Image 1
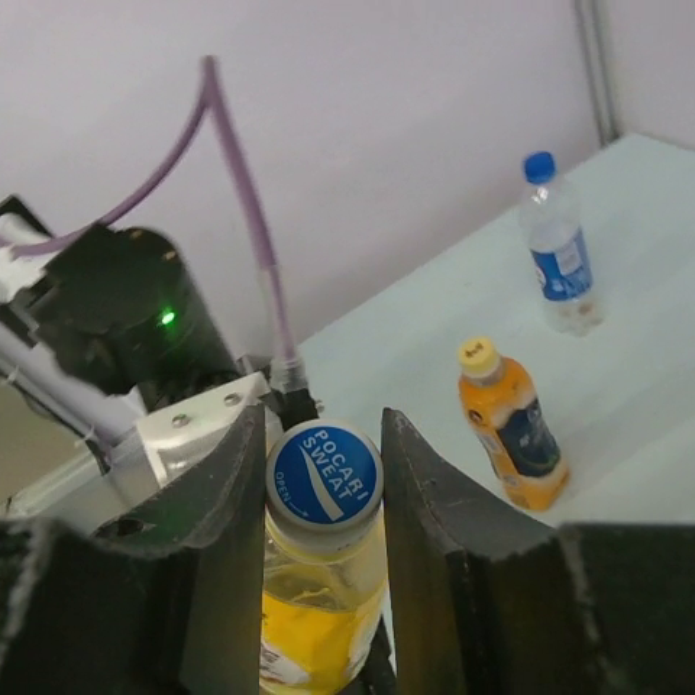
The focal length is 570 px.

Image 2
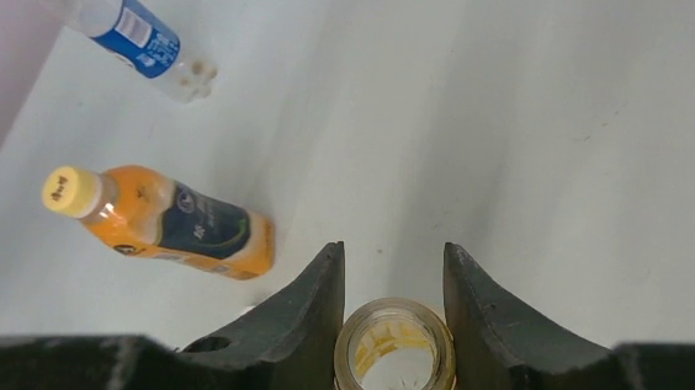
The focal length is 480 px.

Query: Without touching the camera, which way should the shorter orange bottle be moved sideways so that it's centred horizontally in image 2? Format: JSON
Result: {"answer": "right"}
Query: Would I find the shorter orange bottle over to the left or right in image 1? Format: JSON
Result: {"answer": "right"}
